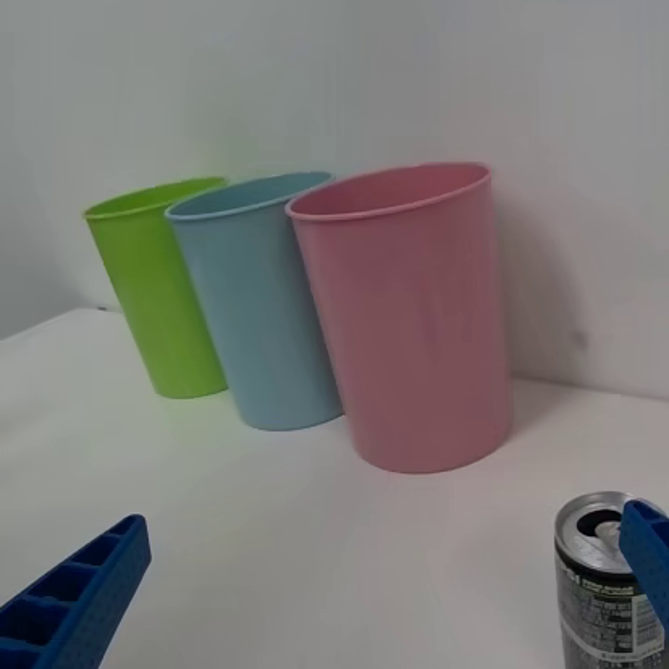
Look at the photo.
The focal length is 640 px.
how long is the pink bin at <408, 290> Roughly 10.5in.
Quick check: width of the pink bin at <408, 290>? I'd estimate 5.6in.
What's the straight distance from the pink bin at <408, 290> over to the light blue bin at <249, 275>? The distance is about 6.6in.
